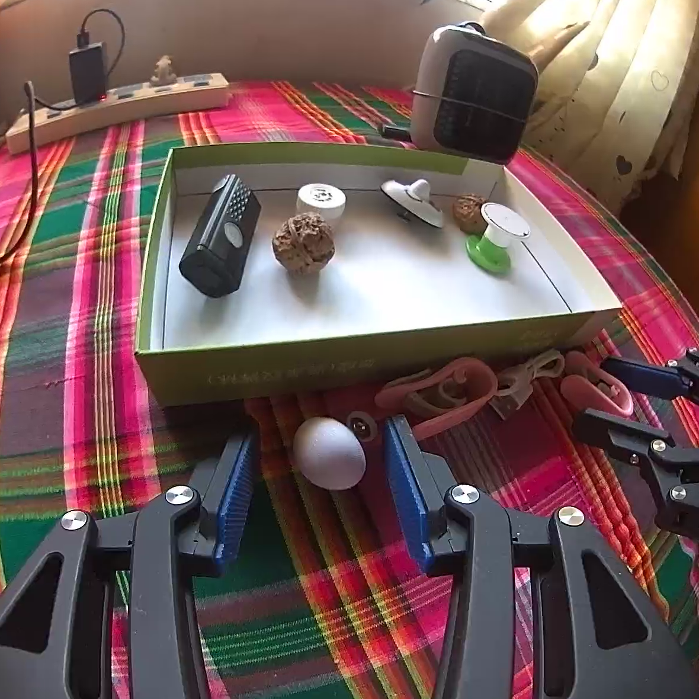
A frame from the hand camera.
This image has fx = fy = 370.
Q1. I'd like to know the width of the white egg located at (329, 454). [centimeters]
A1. 2.2 centimeters

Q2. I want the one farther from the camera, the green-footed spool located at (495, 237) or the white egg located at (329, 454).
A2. the green-footed spool

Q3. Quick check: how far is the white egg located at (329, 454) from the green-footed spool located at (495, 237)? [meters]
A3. 0.163 meters

